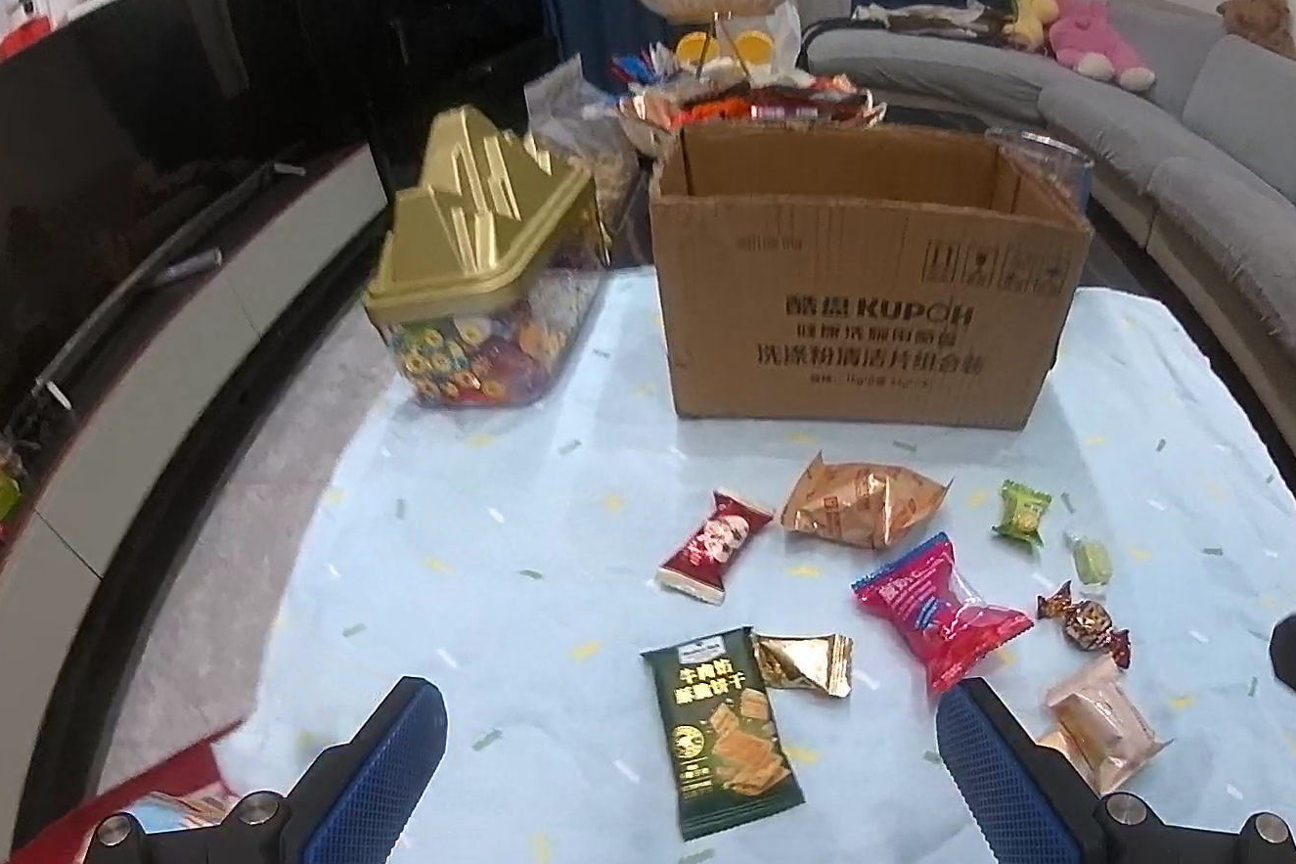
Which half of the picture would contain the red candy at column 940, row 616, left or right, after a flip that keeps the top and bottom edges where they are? left
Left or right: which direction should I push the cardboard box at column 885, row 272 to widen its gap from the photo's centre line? right
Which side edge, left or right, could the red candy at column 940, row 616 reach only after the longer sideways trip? left
